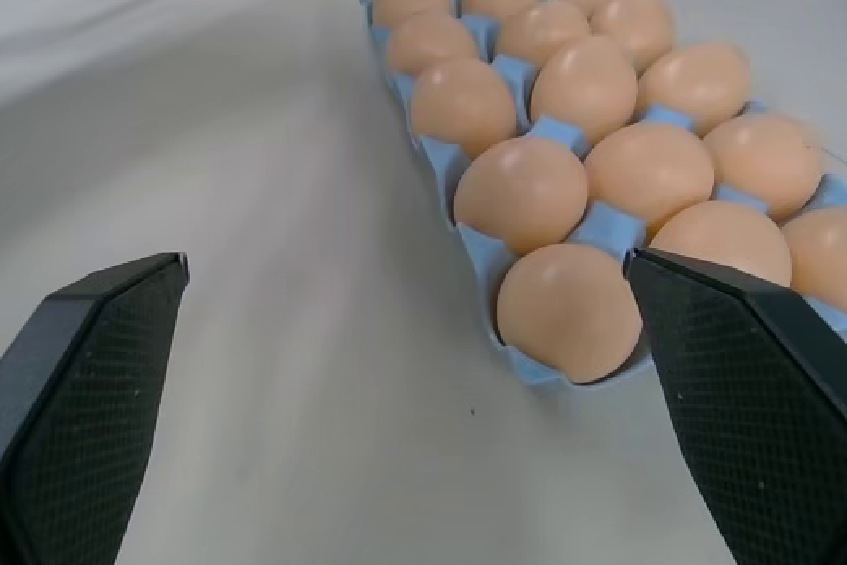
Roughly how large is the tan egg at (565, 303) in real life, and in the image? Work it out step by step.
Physical size: about 4.2 cm
Opposite edges: (510, 271), (634, 344)
Apparent size = sqrt((634 - 510)^2 + (344 - 271)^2) = 144 px
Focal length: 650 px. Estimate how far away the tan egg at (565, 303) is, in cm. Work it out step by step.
Depth = focal length * physical size / apparent size = 650 * 4.2 / 144 = 19.0 cm
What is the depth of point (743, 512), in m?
0.072
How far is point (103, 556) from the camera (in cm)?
7.1
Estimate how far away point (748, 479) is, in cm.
7.2
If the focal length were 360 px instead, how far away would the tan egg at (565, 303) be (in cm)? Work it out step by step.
Depth = focal length * physical size / apparent size = 360 * 4.2 / 144 = 10.5 cm
